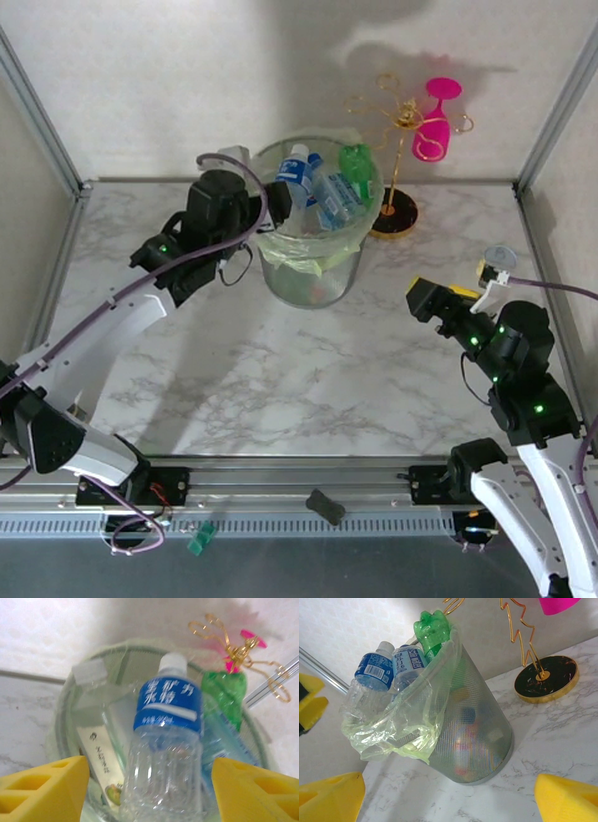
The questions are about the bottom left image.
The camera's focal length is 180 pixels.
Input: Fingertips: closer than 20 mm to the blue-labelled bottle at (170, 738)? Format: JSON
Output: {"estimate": false}
